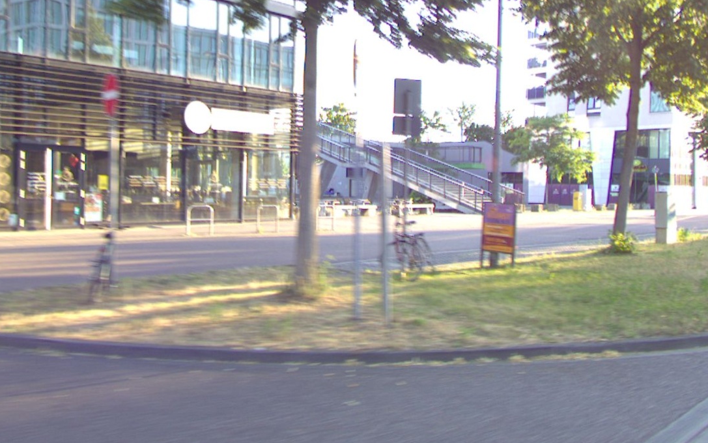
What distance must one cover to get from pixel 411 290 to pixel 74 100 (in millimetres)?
13802

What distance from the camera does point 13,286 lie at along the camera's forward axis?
907 cm

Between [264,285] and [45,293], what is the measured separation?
3.08 metres

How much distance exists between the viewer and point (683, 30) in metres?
14.3

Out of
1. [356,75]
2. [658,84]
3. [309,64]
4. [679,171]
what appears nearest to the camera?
[356,75]

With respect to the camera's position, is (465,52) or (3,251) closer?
(465,52)

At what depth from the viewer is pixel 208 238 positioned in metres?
17.4

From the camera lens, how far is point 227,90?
76.5 ft

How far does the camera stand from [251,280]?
9775 mm

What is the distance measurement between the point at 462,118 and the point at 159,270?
7154cm

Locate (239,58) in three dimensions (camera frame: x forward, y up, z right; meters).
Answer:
(23.90, 5.93, -4.33)

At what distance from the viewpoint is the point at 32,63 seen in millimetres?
17590

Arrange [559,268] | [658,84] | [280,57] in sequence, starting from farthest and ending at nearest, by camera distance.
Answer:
[280,57] → [658,84] → [559,268]

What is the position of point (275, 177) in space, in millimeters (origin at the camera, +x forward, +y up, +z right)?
(25306, 1648, -3109)

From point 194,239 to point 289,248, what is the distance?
2.86 m

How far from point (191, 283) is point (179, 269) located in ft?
7.46

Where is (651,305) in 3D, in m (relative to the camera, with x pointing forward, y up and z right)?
(8.01, -0.89, 3.26)

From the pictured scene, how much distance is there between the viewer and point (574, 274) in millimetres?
10750

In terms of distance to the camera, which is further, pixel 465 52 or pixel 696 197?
pixel 696 197

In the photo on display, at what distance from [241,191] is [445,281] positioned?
19.0 metres

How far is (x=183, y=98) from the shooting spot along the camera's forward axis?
2134cm

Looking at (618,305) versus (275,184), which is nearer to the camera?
(618,305)

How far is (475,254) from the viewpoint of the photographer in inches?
619
